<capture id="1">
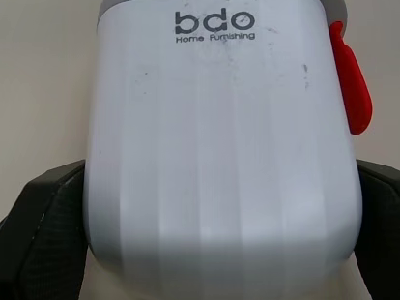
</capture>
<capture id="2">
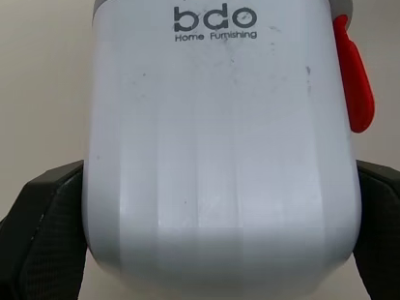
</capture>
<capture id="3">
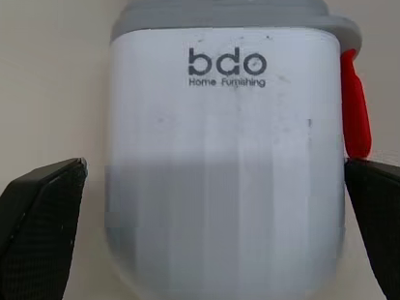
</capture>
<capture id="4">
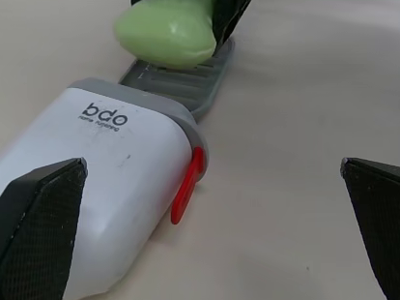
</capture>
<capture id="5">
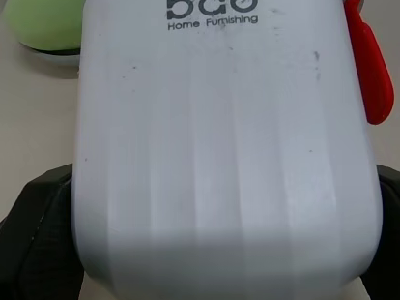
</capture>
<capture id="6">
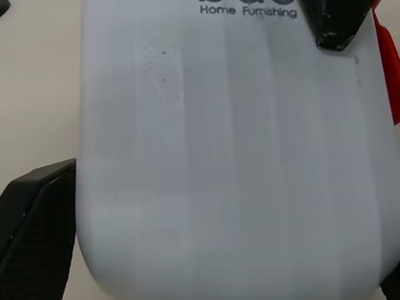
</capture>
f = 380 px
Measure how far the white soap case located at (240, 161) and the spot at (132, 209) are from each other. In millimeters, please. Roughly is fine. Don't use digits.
Twenty millimetres
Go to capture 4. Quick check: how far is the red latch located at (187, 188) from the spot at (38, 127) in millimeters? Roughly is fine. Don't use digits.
Sixty-four millimetres
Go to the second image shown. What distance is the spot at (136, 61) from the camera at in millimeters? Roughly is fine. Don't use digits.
Eighty-five millimetres
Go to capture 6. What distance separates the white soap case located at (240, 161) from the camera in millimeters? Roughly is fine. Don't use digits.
Sixty-five millimetres
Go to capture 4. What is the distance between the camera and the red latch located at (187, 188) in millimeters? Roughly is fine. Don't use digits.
One hundred fifty-two millimetres
